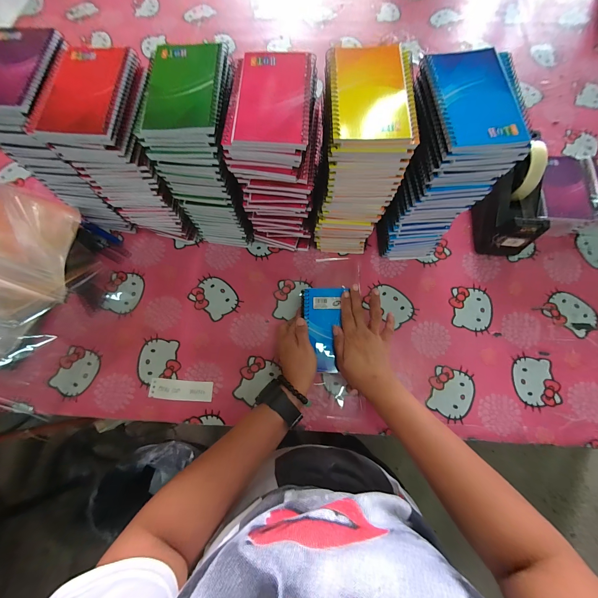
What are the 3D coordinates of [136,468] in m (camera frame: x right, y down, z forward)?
(-0.532, 0.554, 0.867)

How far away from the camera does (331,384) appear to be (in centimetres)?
44.8

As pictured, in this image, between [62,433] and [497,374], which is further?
[62,433]

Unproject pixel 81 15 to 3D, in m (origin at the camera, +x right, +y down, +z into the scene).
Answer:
(-0.576, -0.751, 0.703)

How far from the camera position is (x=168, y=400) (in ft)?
1.487

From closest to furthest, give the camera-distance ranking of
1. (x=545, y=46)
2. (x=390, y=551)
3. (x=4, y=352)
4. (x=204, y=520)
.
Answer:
(x=390, y=551) < (x=204, y=520) < (x=4, y=352) < (x=545, y=46)

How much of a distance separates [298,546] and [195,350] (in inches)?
13.69

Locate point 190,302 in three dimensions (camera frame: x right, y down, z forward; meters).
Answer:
(-0.201, 0.006, 0.492)

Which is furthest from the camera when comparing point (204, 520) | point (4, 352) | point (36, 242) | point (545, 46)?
point (545, 46)

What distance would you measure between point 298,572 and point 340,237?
1.391ft

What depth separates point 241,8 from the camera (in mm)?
699

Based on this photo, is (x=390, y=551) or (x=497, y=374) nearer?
(x=390, y=551)

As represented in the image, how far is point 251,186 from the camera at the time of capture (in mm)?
346

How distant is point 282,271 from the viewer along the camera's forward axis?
1.651ft

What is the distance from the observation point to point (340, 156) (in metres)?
0.292

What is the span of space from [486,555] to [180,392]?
1.459ft

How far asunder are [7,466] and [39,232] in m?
1.194

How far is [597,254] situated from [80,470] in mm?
1802

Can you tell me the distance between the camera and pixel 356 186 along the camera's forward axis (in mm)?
342

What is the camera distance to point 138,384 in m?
0.455

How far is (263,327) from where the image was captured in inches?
18.71

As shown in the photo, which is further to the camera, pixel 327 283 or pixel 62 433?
pixel 62 433

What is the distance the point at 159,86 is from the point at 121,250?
320 millimetres
